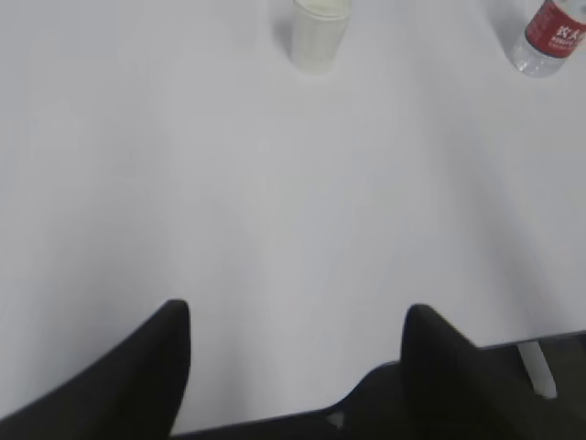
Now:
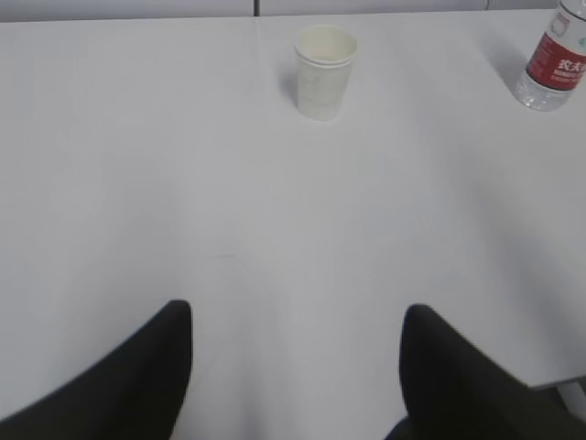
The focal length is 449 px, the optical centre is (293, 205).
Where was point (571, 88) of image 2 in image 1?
[566, 56]
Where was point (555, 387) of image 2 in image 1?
[515, 345]
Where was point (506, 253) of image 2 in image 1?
[484, 219]
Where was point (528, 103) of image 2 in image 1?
[522, 67]
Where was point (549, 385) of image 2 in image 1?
[510, 344]
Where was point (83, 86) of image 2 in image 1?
[68, 21]
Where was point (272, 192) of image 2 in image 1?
[262, 147]
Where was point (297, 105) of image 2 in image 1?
[290, 56]
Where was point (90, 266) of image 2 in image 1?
[79, 214]
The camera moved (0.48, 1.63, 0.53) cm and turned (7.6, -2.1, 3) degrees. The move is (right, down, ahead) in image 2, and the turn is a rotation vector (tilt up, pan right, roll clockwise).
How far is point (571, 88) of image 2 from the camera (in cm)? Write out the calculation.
In image 1: (566, 56)
Lens distortion: small
Without the rotation = (566, 56) rotated by (-7.6, 2.1, -3) degrees = (572, 103)
Shift in y = 103 - 88 = 15 px
Pixels from centre = 103 - 205 = -102 px
Depth = (focal length · move down - pixels from centre · move ahead) / shift = (449 · 1.63 - (-102) · 0.53) / 15 = (731.87 - (-54.06)) / 15 = 785.93 / 15 = 52.4 cm
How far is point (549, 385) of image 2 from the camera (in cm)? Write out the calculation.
In image 1: (510, 344)
Lens distortion: small
Without the rotation = (510, 344) rotated by (-7.6, 2.1, -3) degrees = (552, 403)
Shift in y = 403 - 385 = 18 px
Pixels from centre = 403 - 205 = 198 px
Depth = (focal length · move down - pixels from centre · move ahead) / shift = (449 · 1.63 - 198 · 0.53) / 18 = (731.87 - 104.94) / 18 = 626.93 / 18 = 34.8 cm
